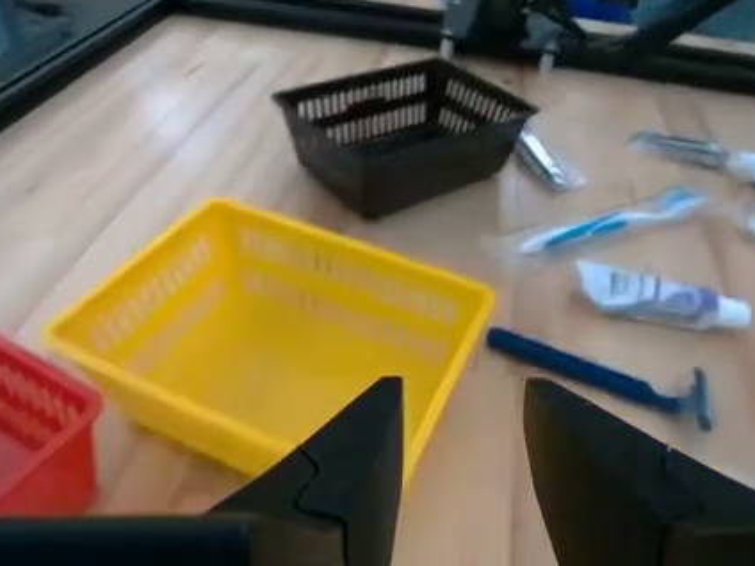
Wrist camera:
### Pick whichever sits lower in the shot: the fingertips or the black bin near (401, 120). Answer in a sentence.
In the shot, the fingertips appear lower than the black bin near (401, 120).

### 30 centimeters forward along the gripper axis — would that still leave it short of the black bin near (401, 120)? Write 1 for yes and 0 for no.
1

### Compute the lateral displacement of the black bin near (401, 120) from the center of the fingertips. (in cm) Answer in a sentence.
To be in line with the black bin near (401, 120), the fingertips should slide 2.2 centimeters to the left.

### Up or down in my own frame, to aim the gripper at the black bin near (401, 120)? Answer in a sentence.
In the gripper's frame, pointing straight at the black bin near (401, 120) requires the gripper to move up.

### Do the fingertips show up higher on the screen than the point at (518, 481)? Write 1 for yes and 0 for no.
1.

